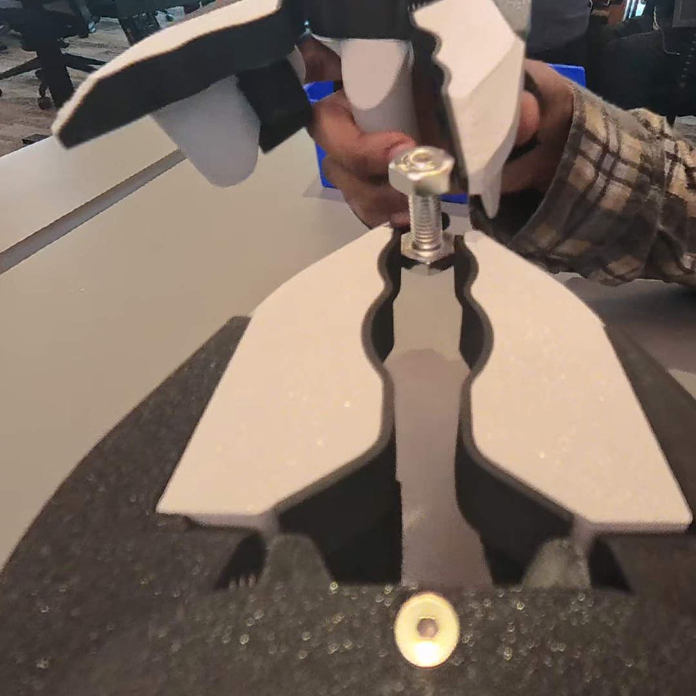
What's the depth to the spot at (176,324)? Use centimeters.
37.9
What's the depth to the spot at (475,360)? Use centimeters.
10.5
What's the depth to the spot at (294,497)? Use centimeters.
7.0
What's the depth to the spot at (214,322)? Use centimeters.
37.7
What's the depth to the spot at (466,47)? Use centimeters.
12.9
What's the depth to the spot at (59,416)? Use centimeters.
32.4
